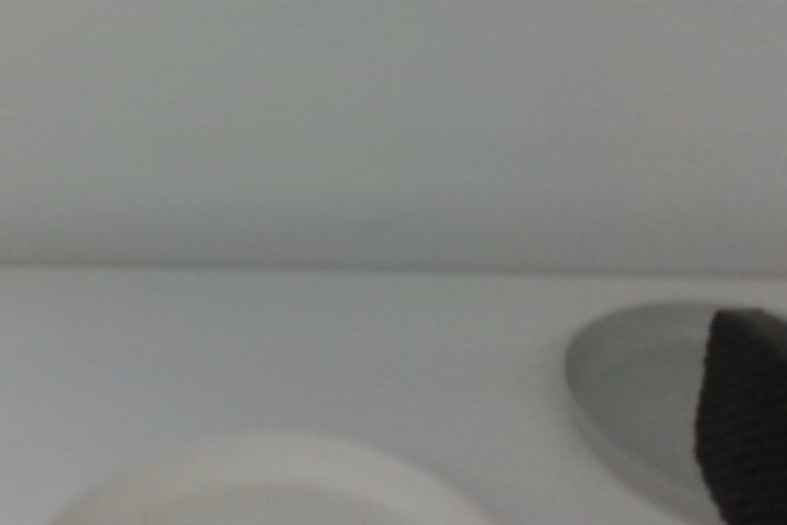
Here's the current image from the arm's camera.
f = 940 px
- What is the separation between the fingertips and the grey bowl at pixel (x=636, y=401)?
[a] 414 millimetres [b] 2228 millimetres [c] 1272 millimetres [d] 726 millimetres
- [a]
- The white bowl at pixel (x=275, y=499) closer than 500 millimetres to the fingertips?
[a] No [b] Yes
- [b]
